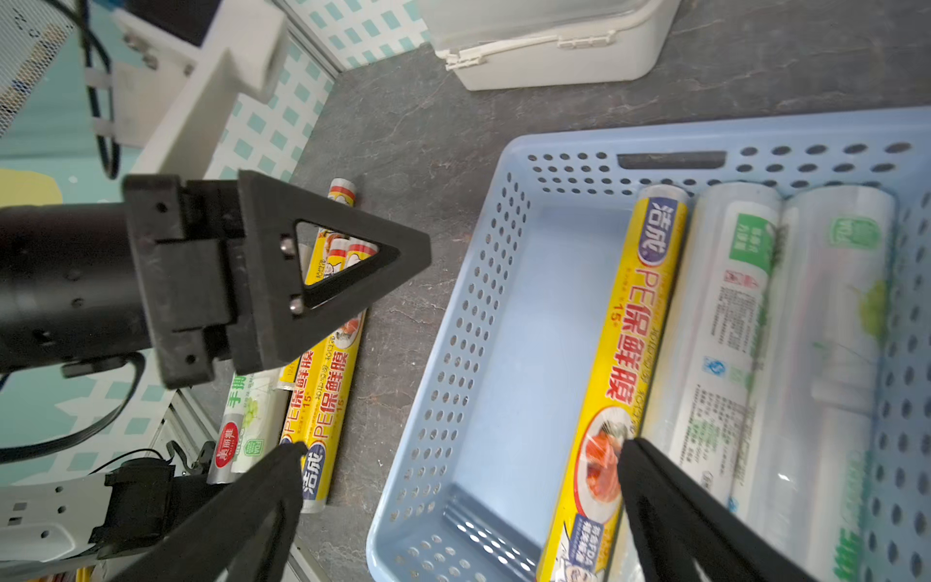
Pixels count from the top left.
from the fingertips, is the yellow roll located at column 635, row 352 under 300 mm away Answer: yes
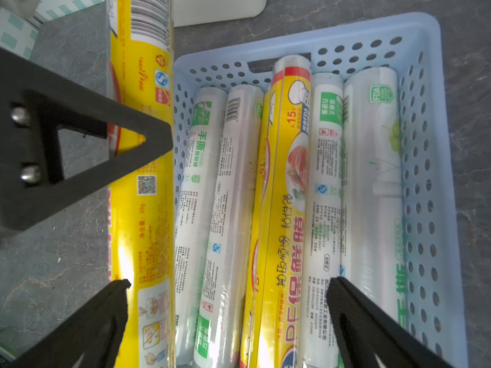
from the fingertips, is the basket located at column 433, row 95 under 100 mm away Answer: no
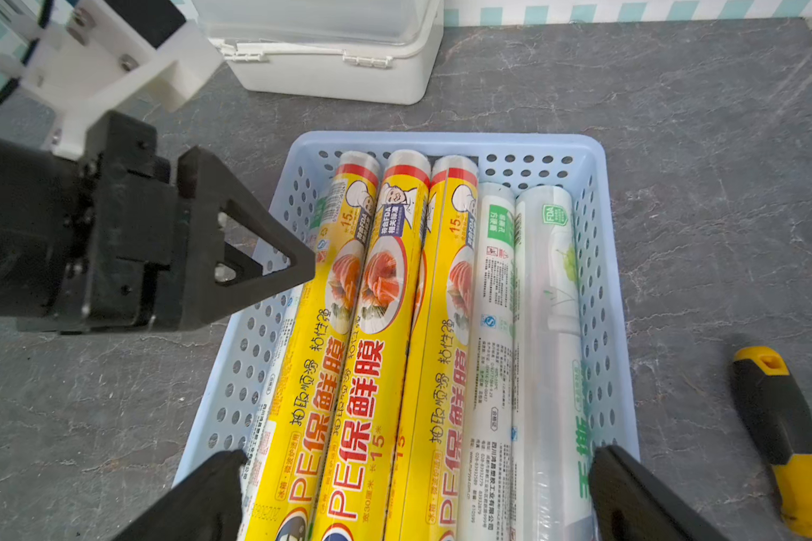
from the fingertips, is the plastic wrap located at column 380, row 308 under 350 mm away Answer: yes
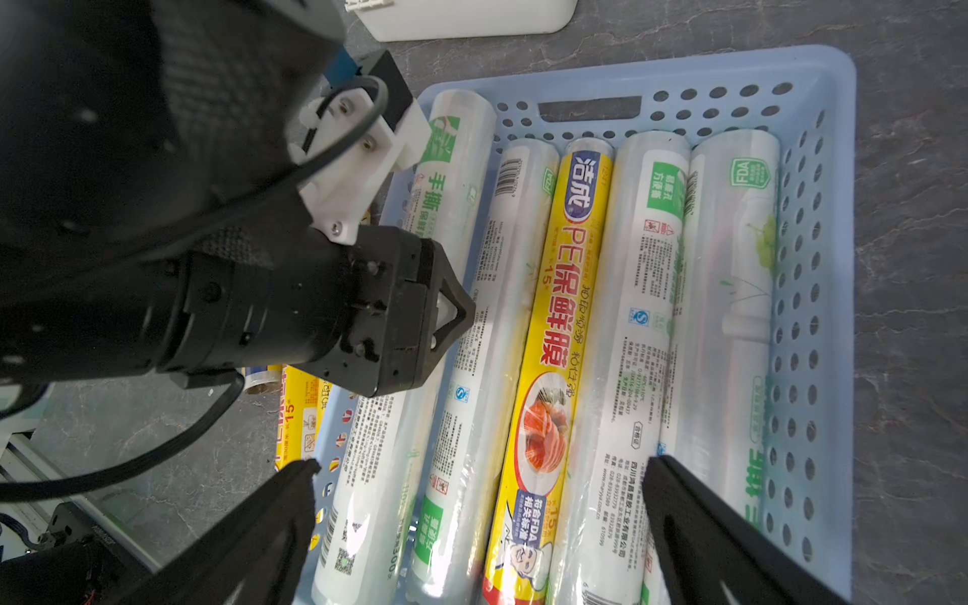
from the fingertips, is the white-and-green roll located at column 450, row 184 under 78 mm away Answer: no
